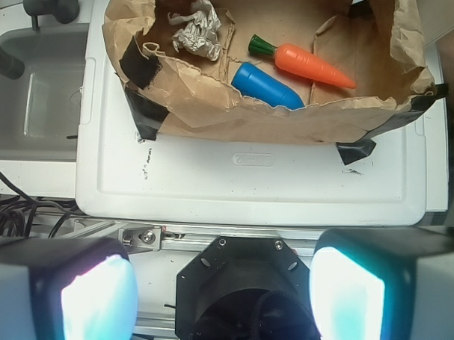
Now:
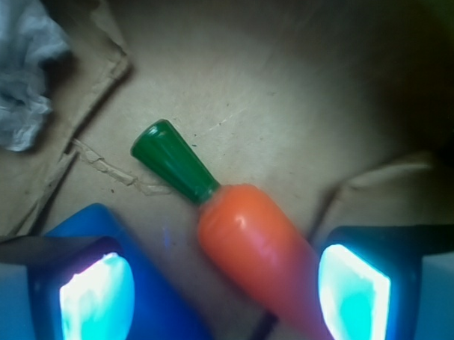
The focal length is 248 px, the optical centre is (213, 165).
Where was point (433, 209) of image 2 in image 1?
[355, 35]
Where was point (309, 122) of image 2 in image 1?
[297, 24]
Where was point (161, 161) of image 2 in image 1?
[258, 45]
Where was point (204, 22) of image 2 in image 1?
[251, 6]
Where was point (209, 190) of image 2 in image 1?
[275, 49]
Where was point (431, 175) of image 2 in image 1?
[348, 24]
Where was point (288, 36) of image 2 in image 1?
[279, 0]
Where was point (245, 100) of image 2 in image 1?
[273, 25]
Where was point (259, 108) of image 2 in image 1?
[278, 26]
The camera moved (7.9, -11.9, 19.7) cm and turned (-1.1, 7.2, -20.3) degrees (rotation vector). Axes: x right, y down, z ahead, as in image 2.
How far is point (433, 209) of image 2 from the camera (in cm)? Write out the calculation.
In image 1: (355, 35)
Lens distortion: too large to triangulate
Depth by eye: about 10.4 cm
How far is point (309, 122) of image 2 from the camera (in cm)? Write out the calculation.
In image 1: (297, 24)
Lens distortion: too large to triangulate
Depth by eye: about 10.5 cm
